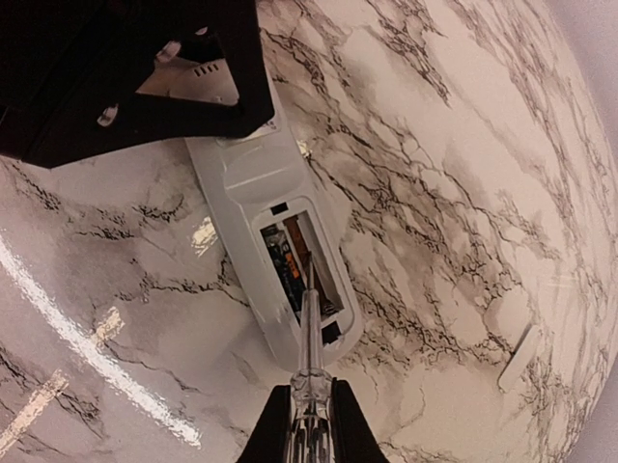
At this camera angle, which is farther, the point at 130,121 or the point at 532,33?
the point at 532,33

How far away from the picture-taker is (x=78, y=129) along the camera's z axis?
6.2 centimetres

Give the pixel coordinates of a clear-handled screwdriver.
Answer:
[309,338]

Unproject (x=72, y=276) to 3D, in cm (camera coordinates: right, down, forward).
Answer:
(-9.5, 2.0, 11.5)

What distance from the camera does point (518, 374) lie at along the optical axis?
0.727 feet

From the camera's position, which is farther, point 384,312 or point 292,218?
point 384,312

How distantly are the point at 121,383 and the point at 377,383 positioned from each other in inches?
5.19

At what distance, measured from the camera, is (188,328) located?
134 mm

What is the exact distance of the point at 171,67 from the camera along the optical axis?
0.426 ft

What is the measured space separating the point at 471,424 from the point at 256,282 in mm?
211

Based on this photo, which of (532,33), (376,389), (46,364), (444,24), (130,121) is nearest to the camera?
(130,121)

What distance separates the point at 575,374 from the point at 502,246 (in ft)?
0.854

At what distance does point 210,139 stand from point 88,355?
0.105m

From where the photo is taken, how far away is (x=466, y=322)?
19.5 cm

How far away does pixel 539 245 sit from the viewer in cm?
23.2

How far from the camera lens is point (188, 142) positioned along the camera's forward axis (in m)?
0.123

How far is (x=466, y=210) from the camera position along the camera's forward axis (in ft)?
0.640

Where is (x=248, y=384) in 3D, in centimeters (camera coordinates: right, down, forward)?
(-2.5, 7.2, 14.3)
